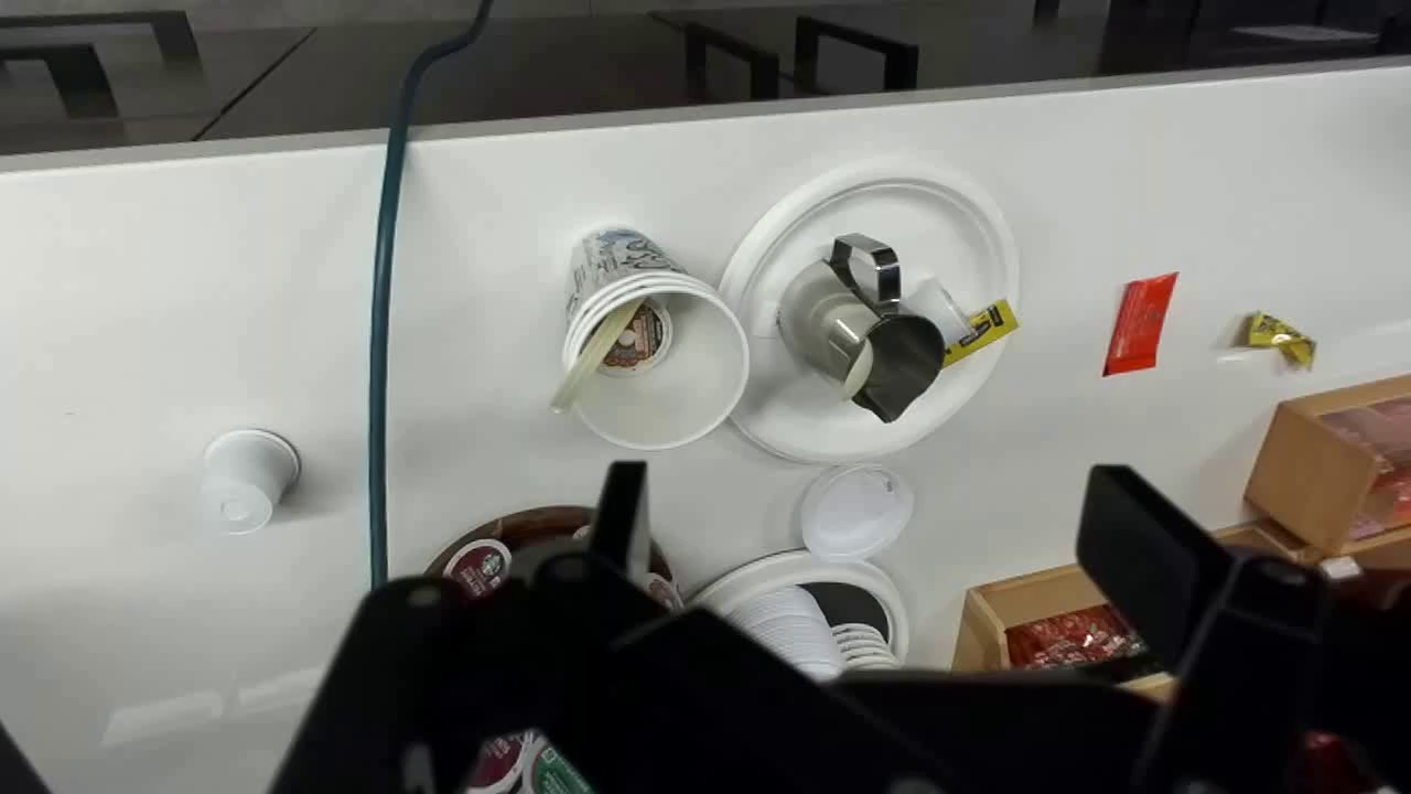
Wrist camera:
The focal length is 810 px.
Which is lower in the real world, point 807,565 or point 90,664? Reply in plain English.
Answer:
Point 90,664 is lower.
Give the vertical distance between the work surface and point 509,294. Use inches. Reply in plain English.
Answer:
It's 0.0 inches up.
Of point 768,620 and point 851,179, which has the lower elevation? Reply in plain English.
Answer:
Point 851,179 is lower.
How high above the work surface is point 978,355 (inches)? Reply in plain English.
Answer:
It's 0.6 inches up.
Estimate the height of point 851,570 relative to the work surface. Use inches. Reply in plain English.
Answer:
Its height is 0.8 inches.
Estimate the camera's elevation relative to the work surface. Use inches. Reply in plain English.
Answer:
It's 18.1 inches up.
